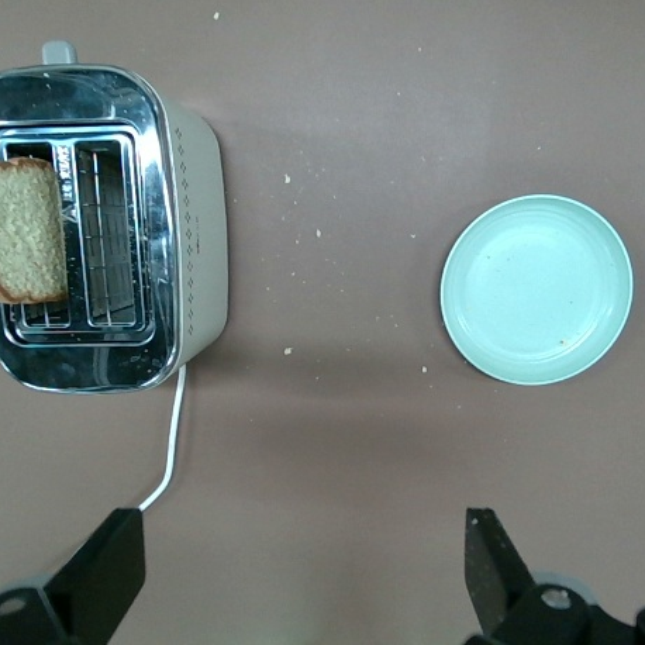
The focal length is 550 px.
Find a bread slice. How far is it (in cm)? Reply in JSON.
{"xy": [9, 204], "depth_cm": 37.7}
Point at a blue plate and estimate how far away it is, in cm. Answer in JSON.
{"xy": [538, 278], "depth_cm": 57.5}
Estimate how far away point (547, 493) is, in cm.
61.7
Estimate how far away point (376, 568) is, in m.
0.638
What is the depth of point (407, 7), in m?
0.543
